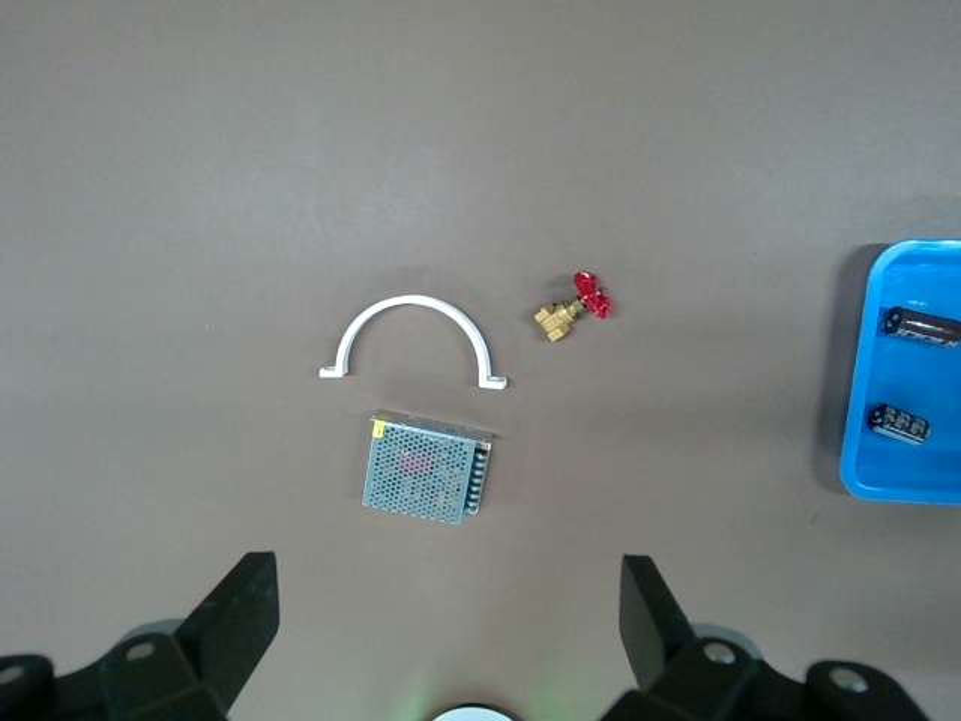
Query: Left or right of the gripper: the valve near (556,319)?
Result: right
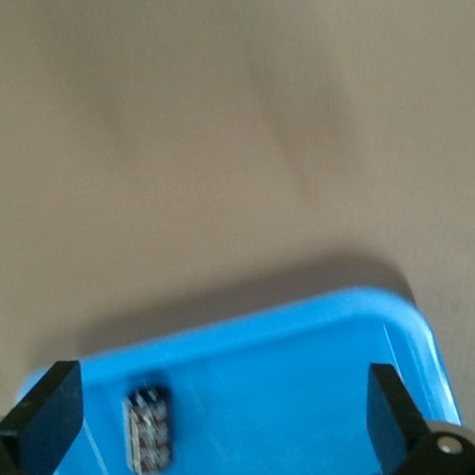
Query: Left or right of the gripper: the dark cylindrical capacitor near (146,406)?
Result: left
